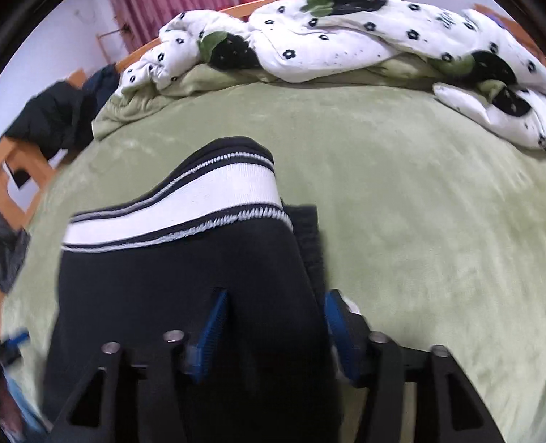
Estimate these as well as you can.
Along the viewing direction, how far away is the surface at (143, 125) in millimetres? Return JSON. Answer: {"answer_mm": 516}
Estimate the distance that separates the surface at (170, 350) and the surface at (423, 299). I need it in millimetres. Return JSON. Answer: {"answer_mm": 159}
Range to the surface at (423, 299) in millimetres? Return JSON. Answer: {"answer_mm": 126}
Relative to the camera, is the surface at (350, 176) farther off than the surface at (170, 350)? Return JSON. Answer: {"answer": true}
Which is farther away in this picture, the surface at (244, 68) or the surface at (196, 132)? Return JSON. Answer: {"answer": "surface at (244, 68)"}
